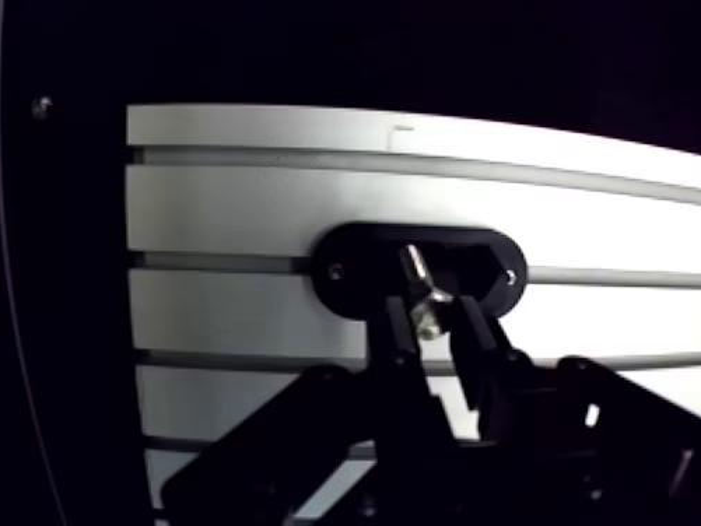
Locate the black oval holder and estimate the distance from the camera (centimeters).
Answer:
(354, 262), 24.3 centimeters

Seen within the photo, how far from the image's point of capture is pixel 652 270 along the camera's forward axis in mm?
268

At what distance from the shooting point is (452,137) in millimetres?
244

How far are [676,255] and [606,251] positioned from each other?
0.168 ft

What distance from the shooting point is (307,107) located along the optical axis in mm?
236

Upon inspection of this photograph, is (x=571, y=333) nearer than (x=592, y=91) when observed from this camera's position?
No

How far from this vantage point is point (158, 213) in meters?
0.239

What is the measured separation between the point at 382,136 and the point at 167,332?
13.9 cm

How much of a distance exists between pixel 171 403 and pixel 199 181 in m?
0.113

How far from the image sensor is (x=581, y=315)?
0.267m

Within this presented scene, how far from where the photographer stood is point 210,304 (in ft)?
0.818

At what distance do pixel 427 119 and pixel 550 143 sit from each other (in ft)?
0.210

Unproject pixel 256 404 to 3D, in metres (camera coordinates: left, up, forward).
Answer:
(0.047, -0.071, 0.261)

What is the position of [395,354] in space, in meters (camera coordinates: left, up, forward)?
(-0.012, -0.024, 0.138)

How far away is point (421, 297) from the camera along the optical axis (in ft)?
0.601

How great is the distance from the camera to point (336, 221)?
0.247 meters
